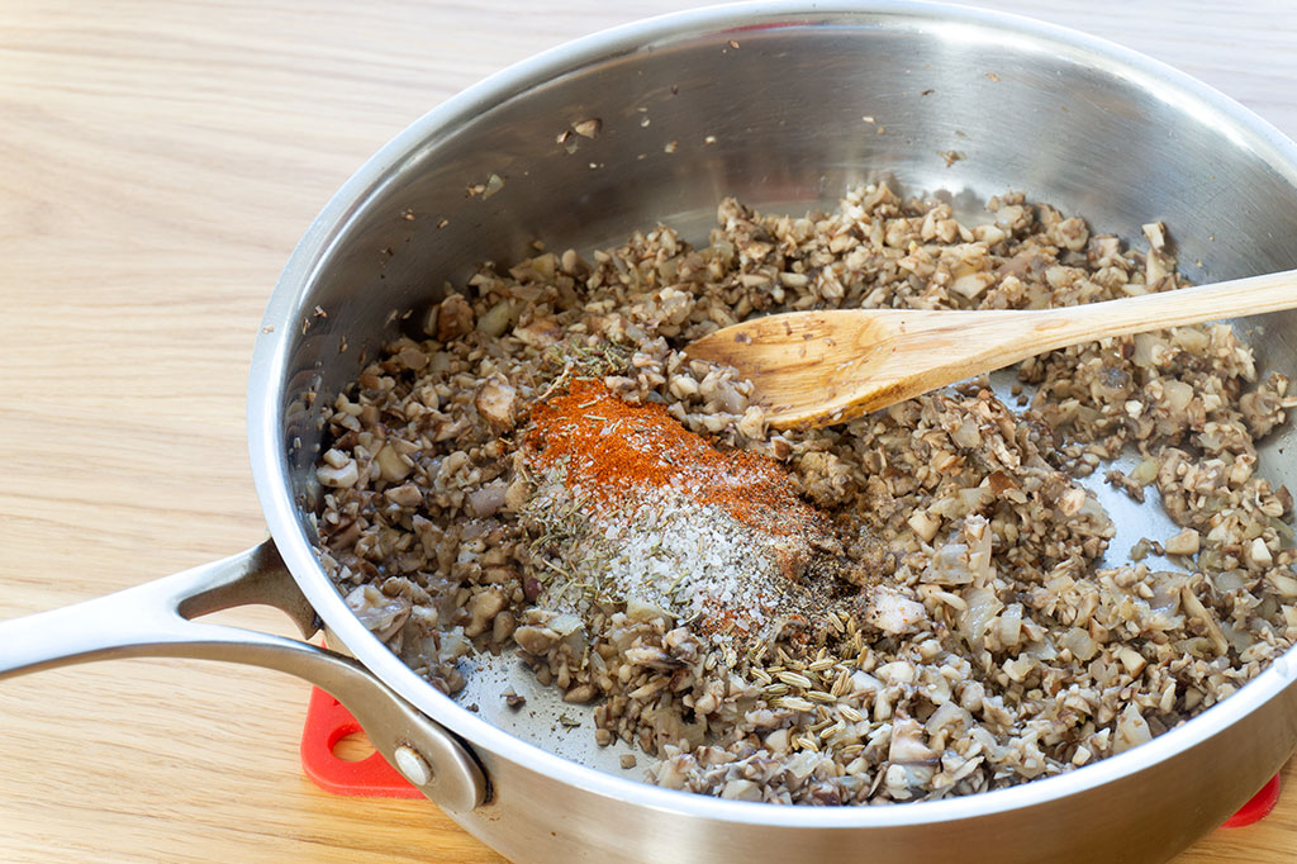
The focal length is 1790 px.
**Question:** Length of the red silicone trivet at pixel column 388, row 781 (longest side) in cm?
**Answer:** 21.0 centimeters, roughly.

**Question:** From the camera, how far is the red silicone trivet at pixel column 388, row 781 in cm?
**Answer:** Its depth is about 38.6 centimeters.

